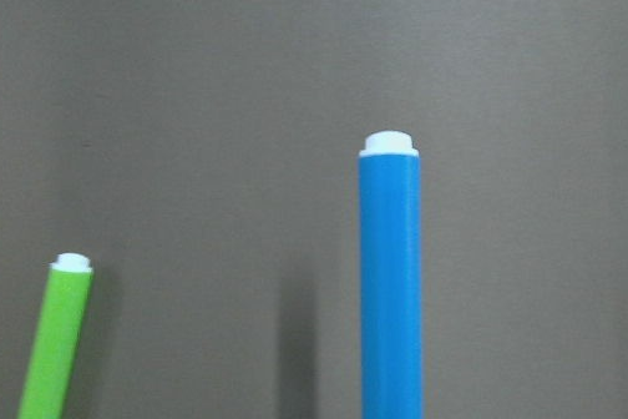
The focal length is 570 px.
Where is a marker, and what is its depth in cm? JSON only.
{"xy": [69, 277], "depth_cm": 23.4}
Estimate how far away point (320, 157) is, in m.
0.250
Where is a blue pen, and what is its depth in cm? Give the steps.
Pixel: (389, 158)
Edge pixels: (362, 315), (419, 314)
Size in the image = sqrt((419 - 362)**2 + (315 - 314)**2) = 57 px
Physical size ~ 1.5 cm
Depth = focal length * physical size / size in the image = 570 * 1.5 / 57 = 15.0 cm
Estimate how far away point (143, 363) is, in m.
0.241
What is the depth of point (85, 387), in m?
0.240
